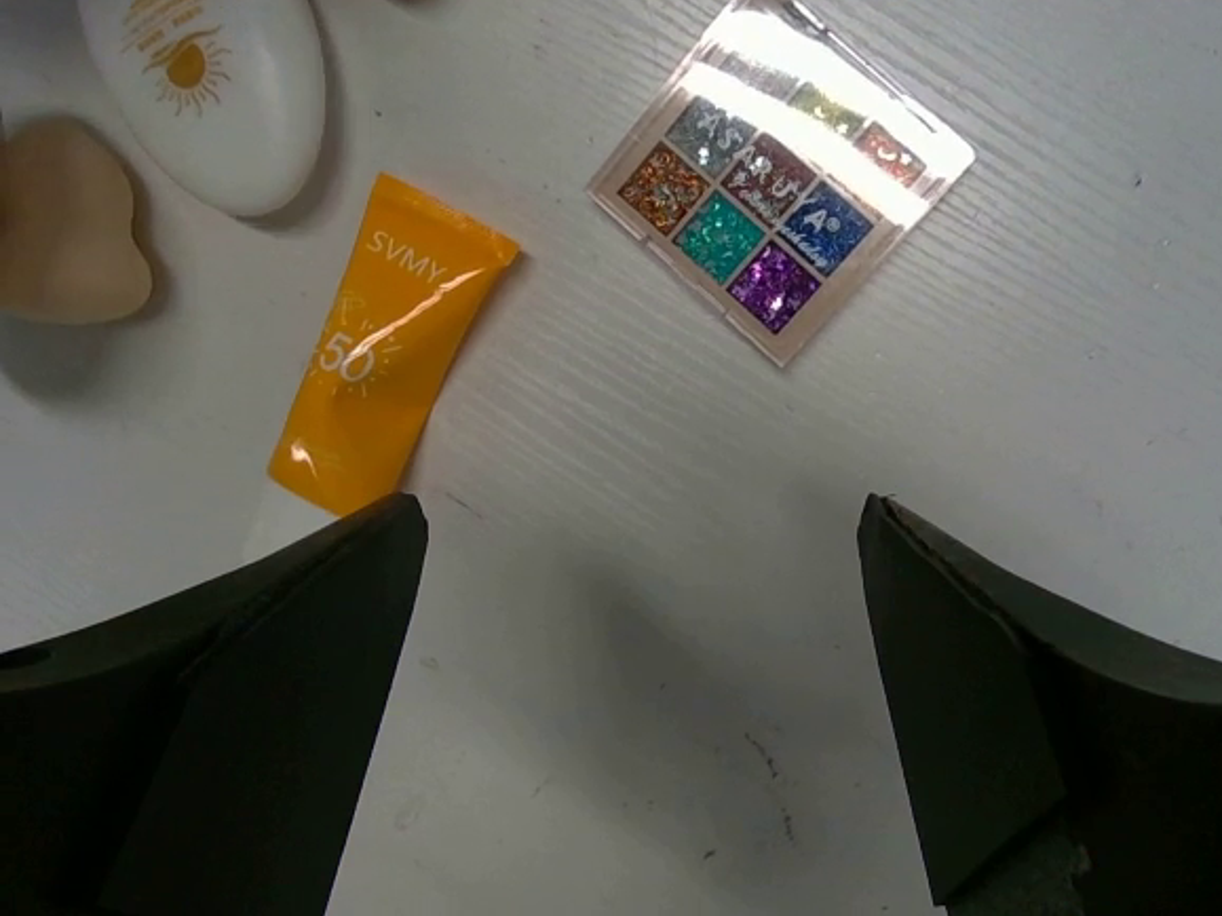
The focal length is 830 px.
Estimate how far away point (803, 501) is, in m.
0.225
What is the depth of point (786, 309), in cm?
21.6
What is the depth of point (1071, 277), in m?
0.206
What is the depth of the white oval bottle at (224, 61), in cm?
22.1
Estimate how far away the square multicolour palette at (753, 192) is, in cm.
20.8
